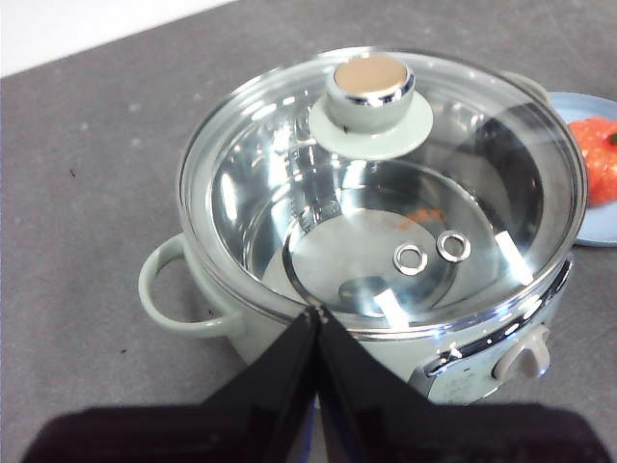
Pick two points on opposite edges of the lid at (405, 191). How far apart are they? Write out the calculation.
Actual size ≈ 23.3 cm
Opposite edges: (181, 175), (583, 205)
Size in the image = √((583 - 181)² + (205 - 175)²) = 403 px
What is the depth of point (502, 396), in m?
0.31
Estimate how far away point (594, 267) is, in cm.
36.6
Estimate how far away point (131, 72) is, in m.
0.62
